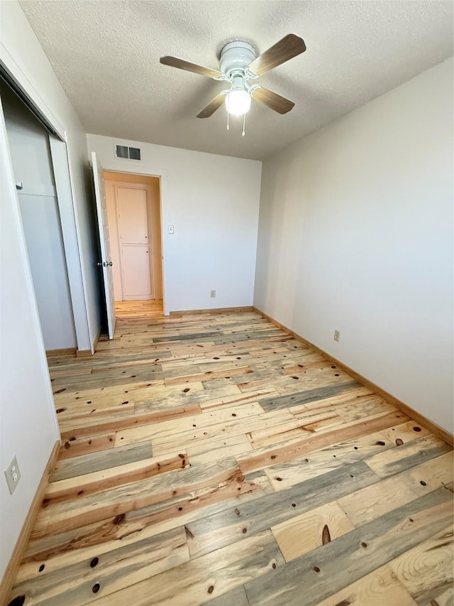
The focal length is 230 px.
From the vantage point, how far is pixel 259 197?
12.7ft

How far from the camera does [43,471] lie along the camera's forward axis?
1.24 m

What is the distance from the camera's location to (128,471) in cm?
135

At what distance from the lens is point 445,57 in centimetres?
153

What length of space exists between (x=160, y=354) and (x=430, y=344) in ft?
8.03

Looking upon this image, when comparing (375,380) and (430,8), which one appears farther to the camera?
(375,380)

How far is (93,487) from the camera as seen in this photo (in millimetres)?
1263

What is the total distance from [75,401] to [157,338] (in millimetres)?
1256

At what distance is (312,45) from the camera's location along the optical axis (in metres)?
1.49

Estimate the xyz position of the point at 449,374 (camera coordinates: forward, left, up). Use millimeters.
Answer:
(1614, -1532, -494)

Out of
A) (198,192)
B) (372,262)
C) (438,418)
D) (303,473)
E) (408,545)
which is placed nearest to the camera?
(408,545)

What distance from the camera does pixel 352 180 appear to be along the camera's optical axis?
224cm

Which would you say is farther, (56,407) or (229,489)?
(56,407)

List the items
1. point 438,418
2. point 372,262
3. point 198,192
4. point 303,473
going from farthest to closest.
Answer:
point 198,192
point 372,262
point 438,418
point 303,473

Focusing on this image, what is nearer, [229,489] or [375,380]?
[229,489]

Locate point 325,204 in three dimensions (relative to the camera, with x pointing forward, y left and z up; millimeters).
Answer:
(2564, -1083, 1079)

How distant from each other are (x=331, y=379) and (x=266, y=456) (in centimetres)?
113

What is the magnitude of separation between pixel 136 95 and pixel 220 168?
66.6 inches

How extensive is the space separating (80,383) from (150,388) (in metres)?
0.63

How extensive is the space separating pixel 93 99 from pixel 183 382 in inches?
107

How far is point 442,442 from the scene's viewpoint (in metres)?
1.62

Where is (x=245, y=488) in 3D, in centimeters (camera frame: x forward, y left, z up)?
(128, -10, -101)

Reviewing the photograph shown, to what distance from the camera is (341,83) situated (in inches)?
71.9
